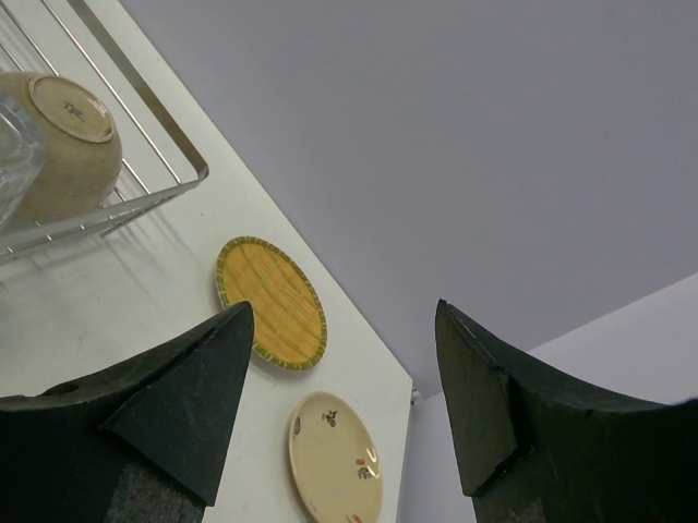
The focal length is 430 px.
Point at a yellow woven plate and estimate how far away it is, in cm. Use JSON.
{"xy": [255, 271], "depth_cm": 53.1}
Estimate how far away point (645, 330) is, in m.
0.572
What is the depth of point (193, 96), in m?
0.650
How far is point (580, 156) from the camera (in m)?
0.567
